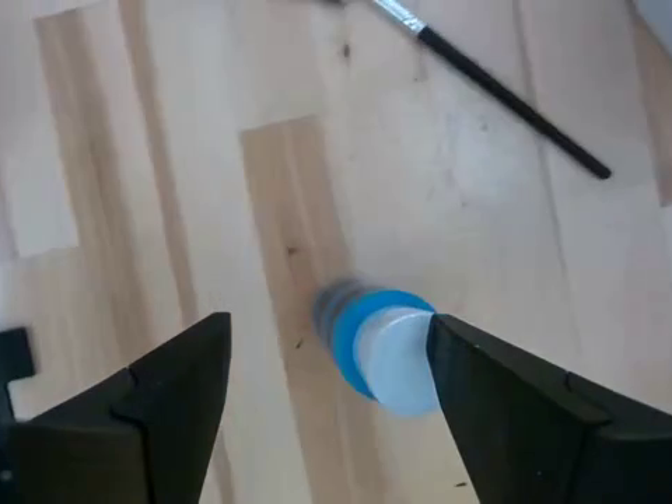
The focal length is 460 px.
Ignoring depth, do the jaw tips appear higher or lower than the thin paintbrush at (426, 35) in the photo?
The jaw tips are lower in the photo.
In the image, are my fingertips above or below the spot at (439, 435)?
In the image, the fingertips are above the spot at (439, 435).
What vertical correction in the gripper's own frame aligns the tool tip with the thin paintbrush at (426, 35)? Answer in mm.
It's 76mm up.
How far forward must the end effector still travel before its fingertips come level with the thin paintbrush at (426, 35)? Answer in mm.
That'd be 125mm.
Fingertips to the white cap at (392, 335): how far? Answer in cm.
Looks like 1.8cm.
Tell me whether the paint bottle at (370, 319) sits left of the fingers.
No.
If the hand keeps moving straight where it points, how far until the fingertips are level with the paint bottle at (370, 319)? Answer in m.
0.021m in the pointing direction.
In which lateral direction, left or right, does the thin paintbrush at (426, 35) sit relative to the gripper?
right
